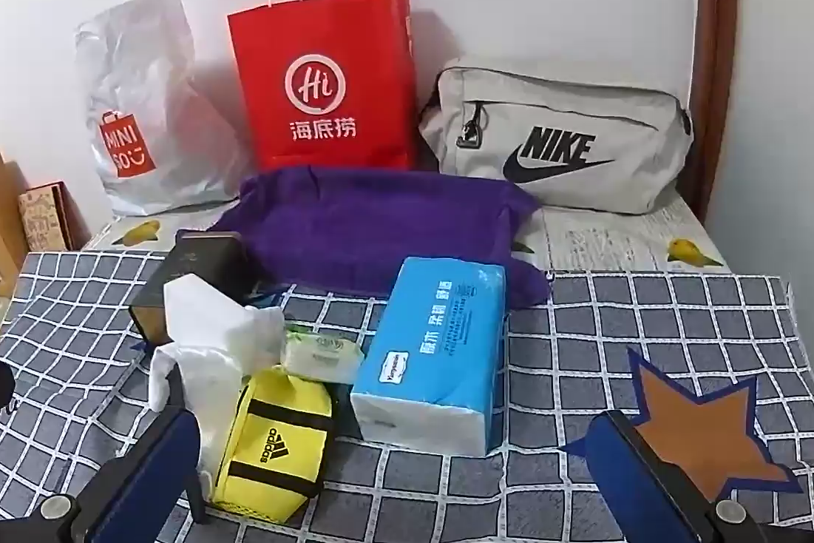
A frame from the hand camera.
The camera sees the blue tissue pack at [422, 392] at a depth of 27.7 centimeters.
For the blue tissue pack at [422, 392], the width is 8.9 centimeters.
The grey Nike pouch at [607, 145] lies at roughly 50.8 centimeters from the camera.
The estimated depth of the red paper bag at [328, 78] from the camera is 54.8 centimeters.
